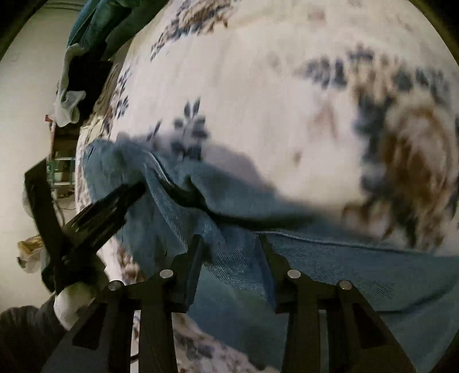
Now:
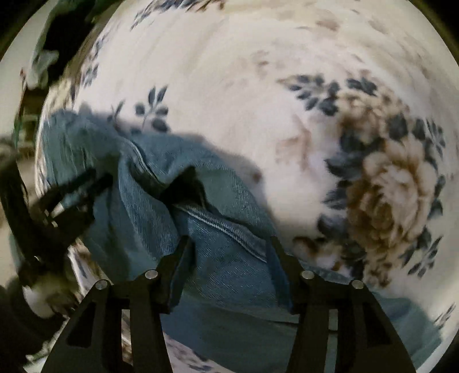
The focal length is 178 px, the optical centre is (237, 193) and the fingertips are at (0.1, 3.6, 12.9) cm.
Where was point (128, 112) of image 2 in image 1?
[167, 128]
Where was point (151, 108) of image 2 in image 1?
[188, 120]
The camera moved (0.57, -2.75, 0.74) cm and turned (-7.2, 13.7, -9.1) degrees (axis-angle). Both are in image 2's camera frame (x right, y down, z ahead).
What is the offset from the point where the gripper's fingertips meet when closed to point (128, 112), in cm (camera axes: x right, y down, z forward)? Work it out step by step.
Match in image 1: (167, 128)
Lens distortion: too large to triangulate
Estimated depth ≈ 14.8 cm
Right of the camera ≈ -11.5 cm
Down from the camera ≈ -8.6 cm
Offset = (right, down, depth) - fingertips = (-11.5, -8.6, 14.8) - (0.1, 3.6, 12.9) = (-11.6, -12.2, 1.9) cm
Would closing now pinch that exact spot? no
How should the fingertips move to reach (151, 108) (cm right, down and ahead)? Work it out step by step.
Match in image 1: (188, 120)
Lens distortion: too large to triangulate
Estimated depth ≈ 13.8 cm
Right of the camera ≈ -8.0 cm
Down from the camera ≈ -8.0 cm
Offset = (right, down, depth) - fingertips = (-8.0, -8.0, 13.8) - (0.1, 3.6, 12.9) = (-8.1, -11.6, 0.9) cm
Would closing now pinch that exact spot? no
